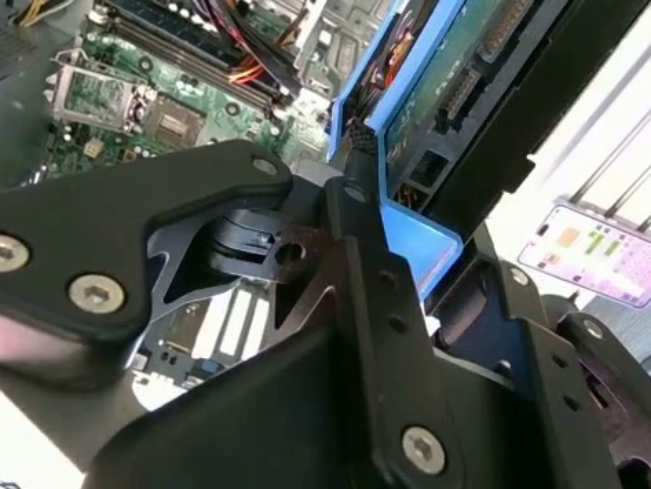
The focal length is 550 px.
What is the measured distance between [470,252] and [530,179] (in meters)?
0.386

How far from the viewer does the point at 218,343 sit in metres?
0.496

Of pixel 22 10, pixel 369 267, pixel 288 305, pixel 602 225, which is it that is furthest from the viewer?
pixel 602 225

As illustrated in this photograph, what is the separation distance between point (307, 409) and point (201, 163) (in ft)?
0.168

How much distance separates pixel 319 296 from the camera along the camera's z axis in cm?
9.6

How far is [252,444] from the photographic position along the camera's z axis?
2.48 inches

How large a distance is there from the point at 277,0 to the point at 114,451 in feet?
1.356

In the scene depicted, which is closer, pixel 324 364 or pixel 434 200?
pixel 324 364

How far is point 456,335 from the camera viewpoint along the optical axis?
5.12 inches

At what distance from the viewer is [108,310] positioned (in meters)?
0.067

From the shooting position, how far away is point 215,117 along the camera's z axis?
1.515 ft

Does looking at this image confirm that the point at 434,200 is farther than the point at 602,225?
No

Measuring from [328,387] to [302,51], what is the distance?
25.7 cm

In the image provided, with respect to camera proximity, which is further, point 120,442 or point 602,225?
point 602,225

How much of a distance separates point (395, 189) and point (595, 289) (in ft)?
1.592

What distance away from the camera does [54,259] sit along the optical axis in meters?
0.070

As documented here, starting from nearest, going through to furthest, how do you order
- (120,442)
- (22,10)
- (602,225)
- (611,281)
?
1. (120,442)
2. (22,10)
3. (602,225)
4. (611,281)

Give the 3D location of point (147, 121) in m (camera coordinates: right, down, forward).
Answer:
(-0.149, -0.103, 0.467)

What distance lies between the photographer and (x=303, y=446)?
2.57 inches

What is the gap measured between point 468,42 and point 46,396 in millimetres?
106

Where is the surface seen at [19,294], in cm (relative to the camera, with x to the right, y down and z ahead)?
(-3.5, 0.6, 6.4)

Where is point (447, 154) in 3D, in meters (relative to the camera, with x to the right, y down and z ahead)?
(0.029, -0.021, 0.128)

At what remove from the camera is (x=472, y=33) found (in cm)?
11.9
